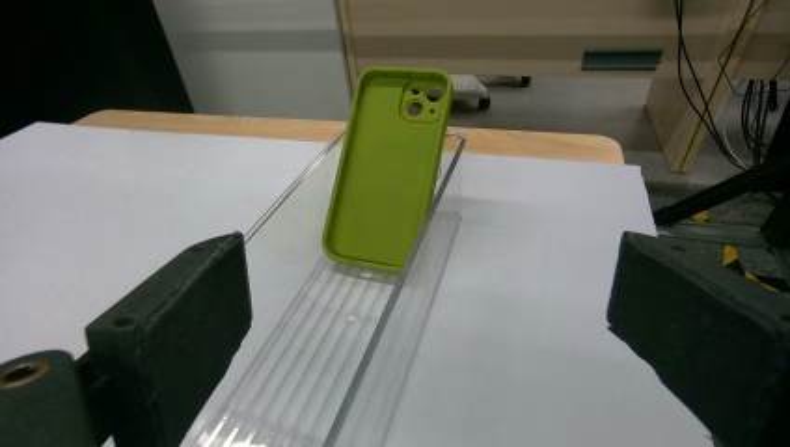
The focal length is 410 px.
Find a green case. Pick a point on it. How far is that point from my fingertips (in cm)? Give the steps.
Where the fingertips would meet: pixel (425, 246), depth ~ 11.2 cm
Green case: pixel (390, 157), depth ~ 30.8 cm
Forward = object depth - fingertip depth = 30.8 - 11.2 = 19.6 cm
Right of the fingertips ~ -1.1 cm
Down from the fingertips ~ -5.6 cm
Straight-line distance = sqrt(forward**2 + right**2 + down**2) = sqrt(19.6**2 + (-1.1)**2 + (-5.6)**2) = 20.4 cm
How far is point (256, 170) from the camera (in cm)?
43.3
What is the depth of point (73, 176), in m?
0.464
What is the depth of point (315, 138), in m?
0.520
